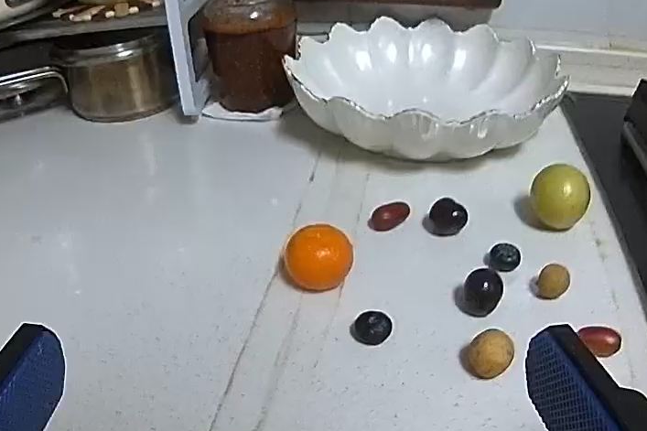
### Which vertical edge of the frame is not the closest one to the green fruit at x=560, y=194, left or right?
left

### If the picture were mirrored horizontally, on which side of the orange at x=318, y=256 would the green fruit at x=560, y=194 show up, left or right?
left

